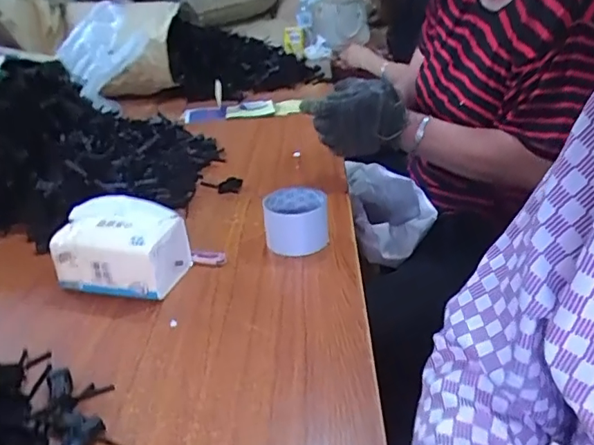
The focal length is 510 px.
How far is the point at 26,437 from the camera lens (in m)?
0.408

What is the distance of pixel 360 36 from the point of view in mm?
1872

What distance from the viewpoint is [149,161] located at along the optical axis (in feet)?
2.947

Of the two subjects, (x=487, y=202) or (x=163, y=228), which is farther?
(x=487, y=202)

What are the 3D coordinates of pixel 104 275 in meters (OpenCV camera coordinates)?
(-0.221, 0.061, 0.586)

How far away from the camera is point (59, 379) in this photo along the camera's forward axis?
1.529 feet

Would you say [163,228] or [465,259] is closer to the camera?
[163,228]

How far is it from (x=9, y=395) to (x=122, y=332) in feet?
0.423

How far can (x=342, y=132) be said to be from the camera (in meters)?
0.800

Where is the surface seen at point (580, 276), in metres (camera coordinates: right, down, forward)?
(0.139, 0.027, 0.252)

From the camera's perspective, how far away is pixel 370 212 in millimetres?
936

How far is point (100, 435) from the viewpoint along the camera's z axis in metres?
0.411

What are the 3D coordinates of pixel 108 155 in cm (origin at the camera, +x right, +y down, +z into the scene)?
(-30.2, -10.7, 81.9)

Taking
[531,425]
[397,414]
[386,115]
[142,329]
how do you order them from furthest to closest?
[386,115], [397,414], [142,329], [531,425]

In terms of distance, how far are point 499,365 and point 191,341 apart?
31.5 centimetres

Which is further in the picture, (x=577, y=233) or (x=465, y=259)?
(x=465, y=259)

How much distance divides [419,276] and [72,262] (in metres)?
0.508

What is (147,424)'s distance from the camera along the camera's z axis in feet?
1.428

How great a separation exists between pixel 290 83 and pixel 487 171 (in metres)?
0.721

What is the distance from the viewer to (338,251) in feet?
2.152

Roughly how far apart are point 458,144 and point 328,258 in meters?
0.279

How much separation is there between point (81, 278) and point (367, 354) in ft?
1.117

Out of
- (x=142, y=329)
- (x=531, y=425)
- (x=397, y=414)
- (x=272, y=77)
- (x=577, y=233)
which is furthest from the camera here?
(x=272, y=77)
